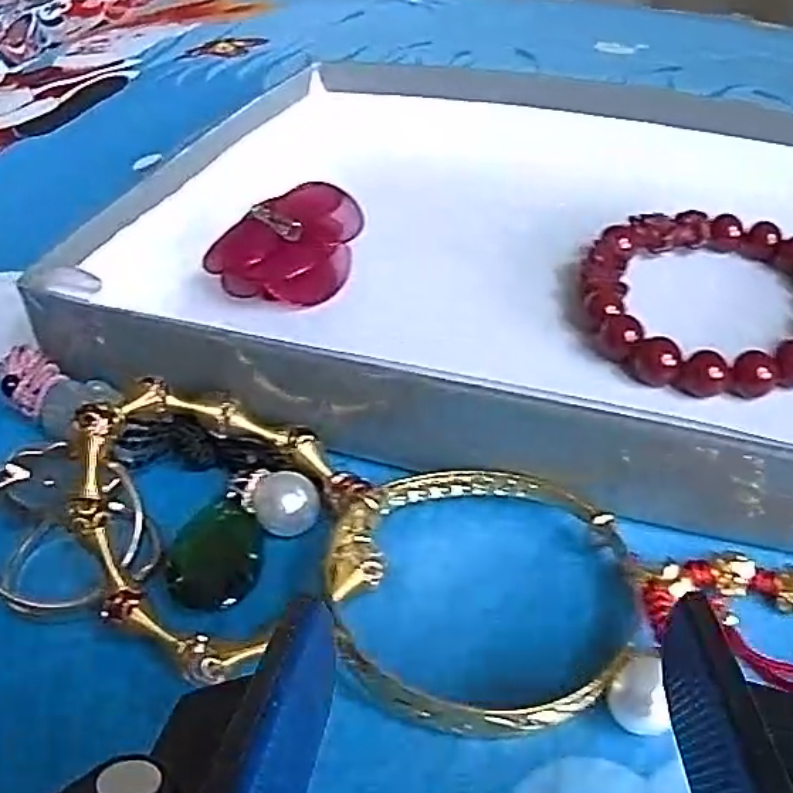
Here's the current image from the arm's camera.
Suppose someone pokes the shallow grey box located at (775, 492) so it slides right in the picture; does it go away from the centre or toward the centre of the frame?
away from the centre
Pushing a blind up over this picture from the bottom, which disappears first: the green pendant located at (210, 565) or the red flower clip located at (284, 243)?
the green pendant
